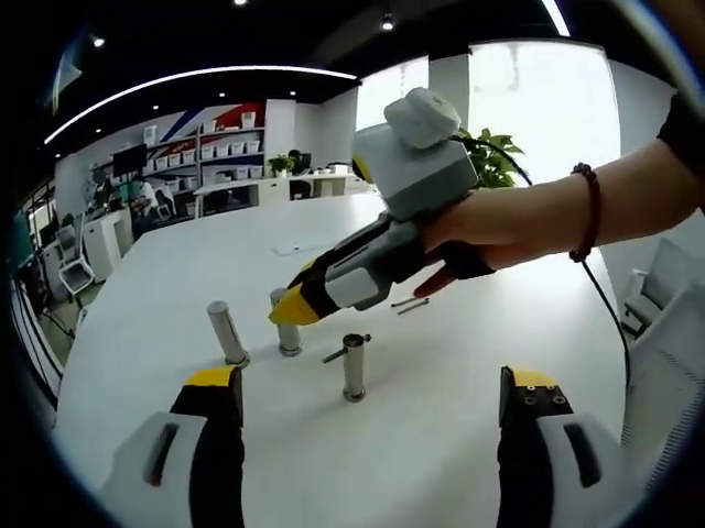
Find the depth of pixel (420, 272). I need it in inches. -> Around 15.0 in.
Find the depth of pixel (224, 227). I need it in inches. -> Around 24.2 in.
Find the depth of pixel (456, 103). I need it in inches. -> Around 84.7 in.
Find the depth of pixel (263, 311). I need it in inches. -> Around 10.5 in.
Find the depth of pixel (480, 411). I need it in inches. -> Around 5.9 in.
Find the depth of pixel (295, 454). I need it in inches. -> Around 4.6 in.
